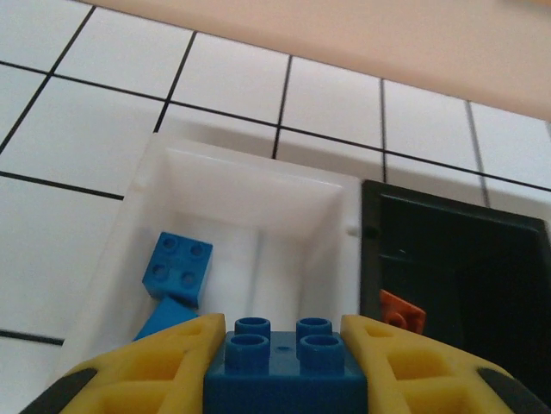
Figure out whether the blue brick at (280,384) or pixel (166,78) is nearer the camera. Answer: Closer: the blue brick at (280,384)
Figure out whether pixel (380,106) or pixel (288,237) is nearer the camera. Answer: Closer: pixel (288,237)
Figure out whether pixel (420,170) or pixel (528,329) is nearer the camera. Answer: Closer: pixel (528,329)
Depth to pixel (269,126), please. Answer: The depth is 30 cm.
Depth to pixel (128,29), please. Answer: The camera is 33 cm from pixel (128,29).
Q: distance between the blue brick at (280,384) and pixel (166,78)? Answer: The distance is about 30 cm.
